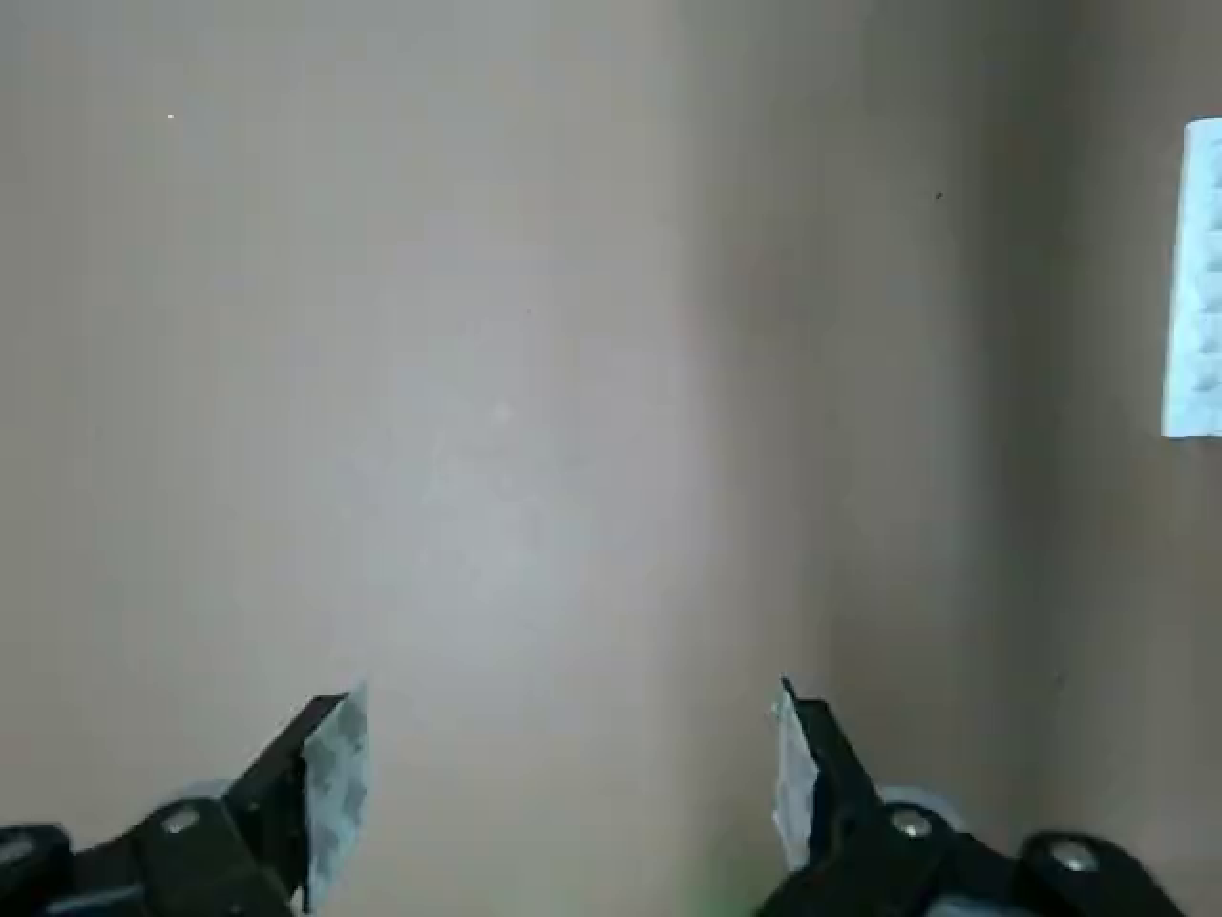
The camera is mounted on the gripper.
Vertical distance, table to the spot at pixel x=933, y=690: 0.0 in
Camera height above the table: 21.6 in
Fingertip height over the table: 16.0 in
